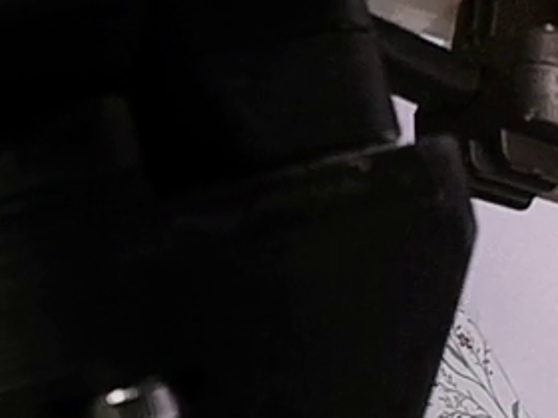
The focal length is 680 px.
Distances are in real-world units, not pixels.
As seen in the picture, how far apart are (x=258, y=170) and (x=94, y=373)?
0.014m

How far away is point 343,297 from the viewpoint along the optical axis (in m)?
0.038

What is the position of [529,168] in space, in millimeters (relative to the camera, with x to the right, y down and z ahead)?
(30, -5, 79)

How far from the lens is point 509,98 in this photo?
0.072 metres

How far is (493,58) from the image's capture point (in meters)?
0.076

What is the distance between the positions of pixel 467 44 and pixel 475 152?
0.54 inches

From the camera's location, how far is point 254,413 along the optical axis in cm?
4.0

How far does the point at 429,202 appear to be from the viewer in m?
0.038

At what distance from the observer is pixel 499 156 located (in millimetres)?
78

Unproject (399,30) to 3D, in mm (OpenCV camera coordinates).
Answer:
(14, -20, 74)

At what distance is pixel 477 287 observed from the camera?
576 millimetres

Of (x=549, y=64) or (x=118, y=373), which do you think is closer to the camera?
(x=118, y=373)

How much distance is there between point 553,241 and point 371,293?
0.530 m

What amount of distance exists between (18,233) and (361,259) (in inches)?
0.73

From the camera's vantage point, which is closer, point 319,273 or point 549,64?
point 319,273

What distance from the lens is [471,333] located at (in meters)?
0.565

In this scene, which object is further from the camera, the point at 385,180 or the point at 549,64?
the point at 549,64

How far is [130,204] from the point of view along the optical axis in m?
0.034

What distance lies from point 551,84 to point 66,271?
2.22 inches

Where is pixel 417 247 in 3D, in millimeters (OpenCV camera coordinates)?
(8, 2, 39)

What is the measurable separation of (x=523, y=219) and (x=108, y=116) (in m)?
0.551
